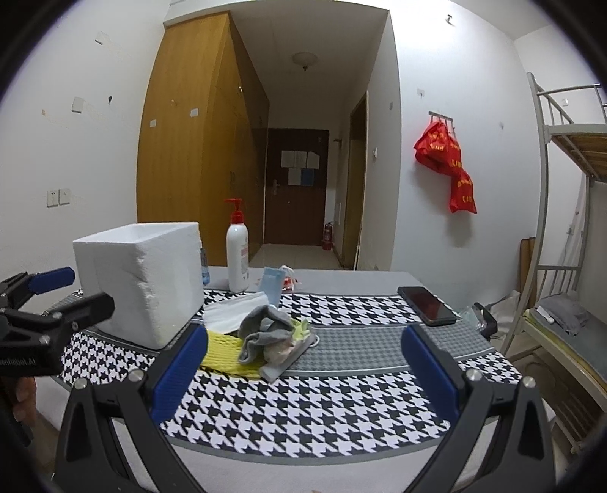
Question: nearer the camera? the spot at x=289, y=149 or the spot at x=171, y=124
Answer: The spot at x=171, y=124.

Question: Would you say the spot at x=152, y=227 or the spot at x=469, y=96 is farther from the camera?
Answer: The spot at x=469, y=96.

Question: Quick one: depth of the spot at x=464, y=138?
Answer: About 3.8 feet.

